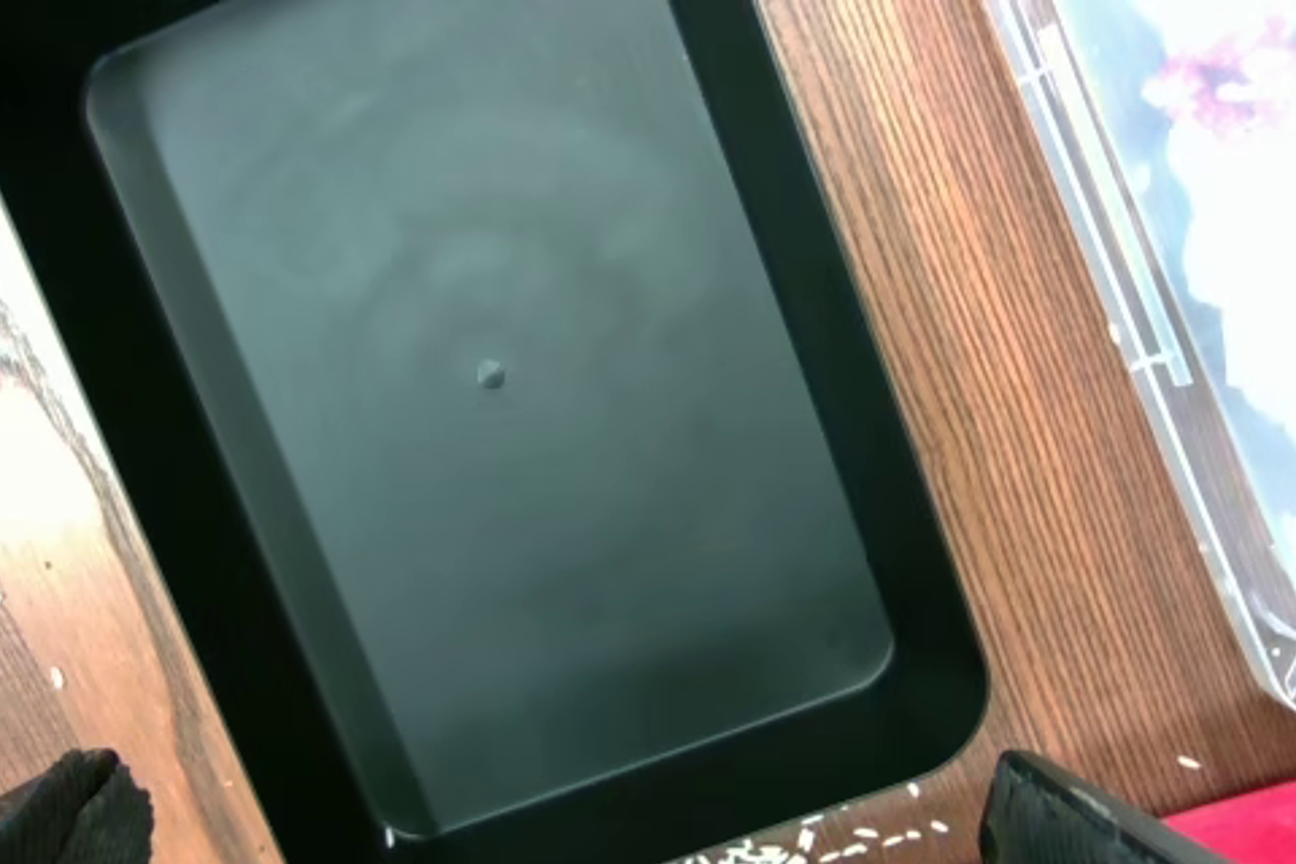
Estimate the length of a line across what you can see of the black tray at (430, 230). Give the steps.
True size ≈ 19.3 cm
Edges: (134, 497), (839, 246)
Size in pixels = √((839 - 134)² + (497 - 246)²) = 748 px
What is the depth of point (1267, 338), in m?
0.235
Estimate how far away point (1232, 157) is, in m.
0.230
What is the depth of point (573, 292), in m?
0.252
